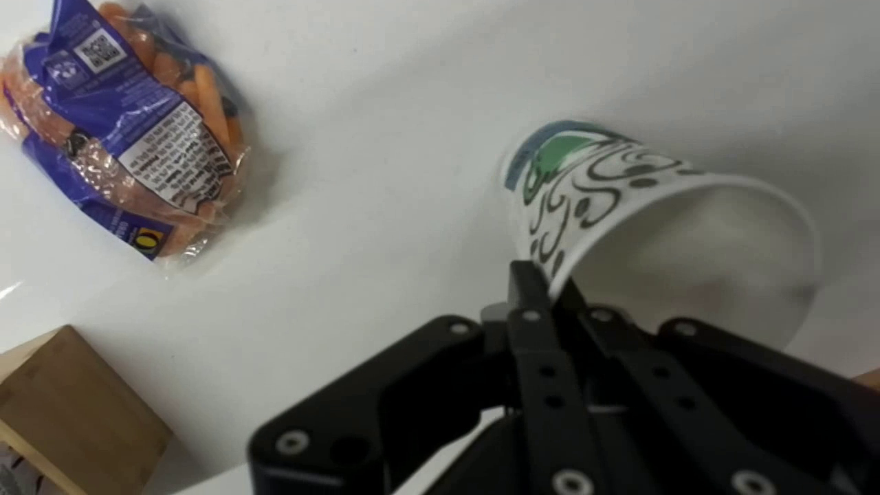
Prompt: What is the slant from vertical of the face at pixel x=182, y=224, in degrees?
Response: about 43 deg

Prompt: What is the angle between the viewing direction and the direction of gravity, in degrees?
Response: about 26 deg

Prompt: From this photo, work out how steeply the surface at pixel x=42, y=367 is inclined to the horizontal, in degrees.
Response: about 90 deg

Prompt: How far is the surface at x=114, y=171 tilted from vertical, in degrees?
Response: about 75 deg

